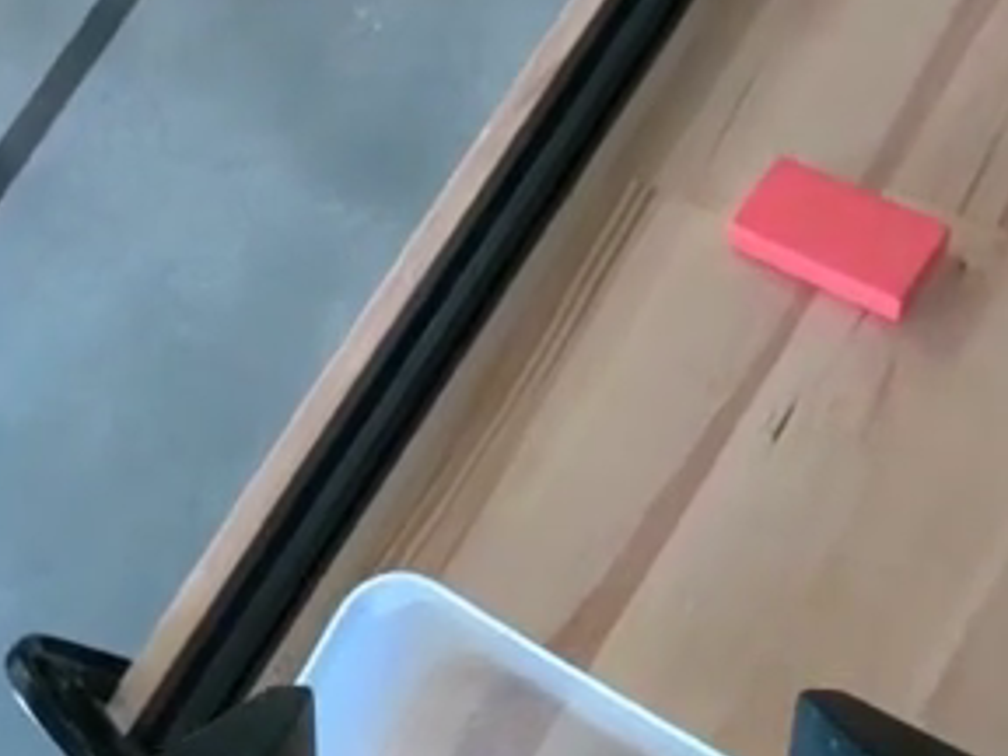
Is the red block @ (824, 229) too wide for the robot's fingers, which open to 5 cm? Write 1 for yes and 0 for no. 0
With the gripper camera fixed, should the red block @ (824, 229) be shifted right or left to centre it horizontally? Left
